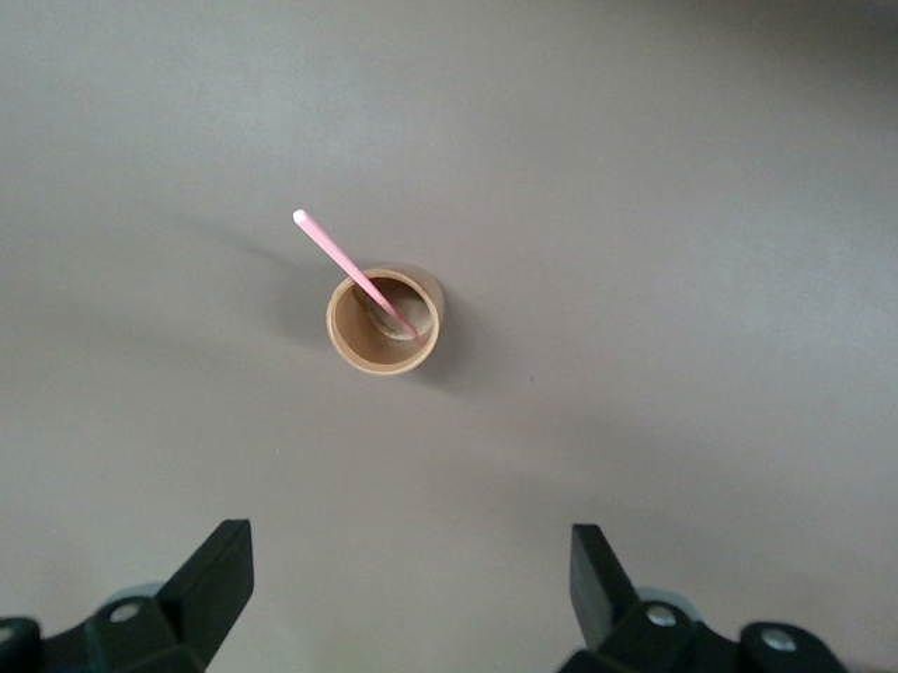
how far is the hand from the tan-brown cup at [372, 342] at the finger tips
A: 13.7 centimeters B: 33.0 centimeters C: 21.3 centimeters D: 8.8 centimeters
B: 33.0 centimeters

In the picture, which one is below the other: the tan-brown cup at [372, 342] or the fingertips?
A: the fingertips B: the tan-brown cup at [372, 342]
A: the fingertips

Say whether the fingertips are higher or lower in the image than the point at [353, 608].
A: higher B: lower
A: higher

